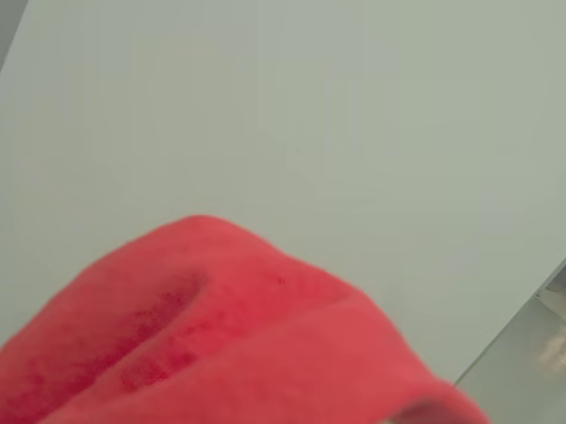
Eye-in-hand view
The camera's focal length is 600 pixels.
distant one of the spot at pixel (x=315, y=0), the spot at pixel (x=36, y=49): The spot at pixel (x=315, y=0).
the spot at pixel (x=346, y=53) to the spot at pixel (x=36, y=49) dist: 0.252 m.
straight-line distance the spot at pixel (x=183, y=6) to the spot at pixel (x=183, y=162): 0.124 m.
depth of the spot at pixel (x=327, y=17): 0.490 m.
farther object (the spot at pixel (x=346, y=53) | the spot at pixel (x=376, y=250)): The spot at pixel (x=376, y=250).
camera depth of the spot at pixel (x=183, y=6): 0.425 m.
